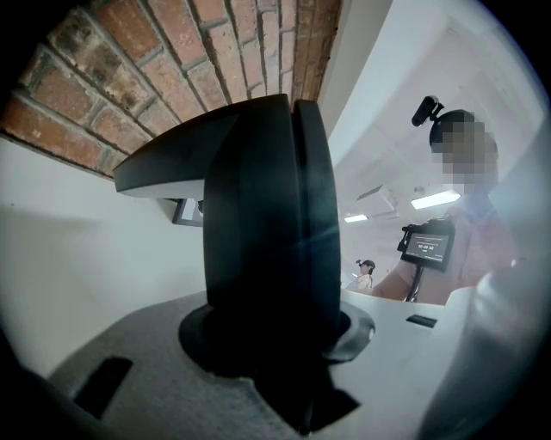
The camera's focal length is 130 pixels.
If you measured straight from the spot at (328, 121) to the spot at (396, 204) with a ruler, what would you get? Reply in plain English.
2.69 m or so.
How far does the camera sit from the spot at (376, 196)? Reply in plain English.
About 2.23 m.
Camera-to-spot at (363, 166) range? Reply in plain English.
About 2.23 m.
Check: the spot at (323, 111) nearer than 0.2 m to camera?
no
